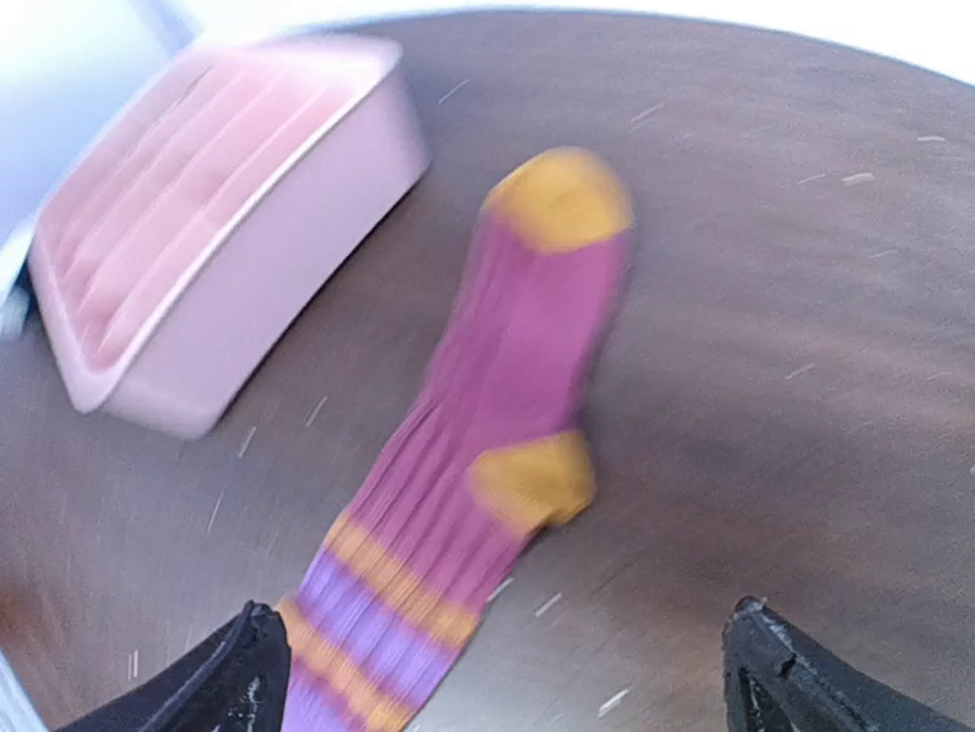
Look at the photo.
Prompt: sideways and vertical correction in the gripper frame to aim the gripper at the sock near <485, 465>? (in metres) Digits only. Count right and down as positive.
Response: -0.006, 0.040

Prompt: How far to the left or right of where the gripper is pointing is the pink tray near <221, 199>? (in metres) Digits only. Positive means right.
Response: -0.160

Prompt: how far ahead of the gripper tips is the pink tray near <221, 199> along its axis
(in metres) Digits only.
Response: 0.212

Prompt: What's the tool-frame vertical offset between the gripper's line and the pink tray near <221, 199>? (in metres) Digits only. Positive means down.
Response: -0.069

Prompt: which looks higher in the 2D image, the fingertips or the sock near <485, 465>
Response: the sock near <485, 465>

